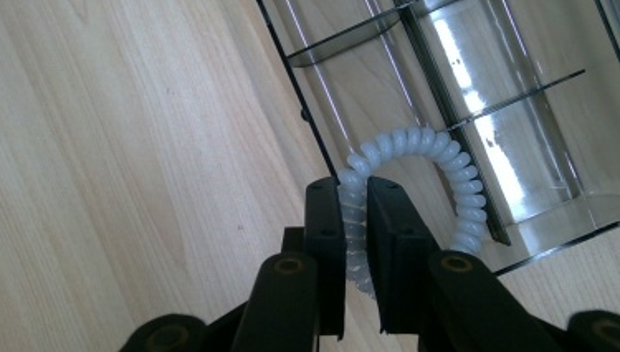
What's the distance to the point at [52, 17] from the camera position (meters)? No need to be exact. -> The camera is 0.20 m from the point at [52, 17].
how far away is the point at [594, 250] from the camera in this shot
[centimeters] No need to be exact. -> 18 cm or so.
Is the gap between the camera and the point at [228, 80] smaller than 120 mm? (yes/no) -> No
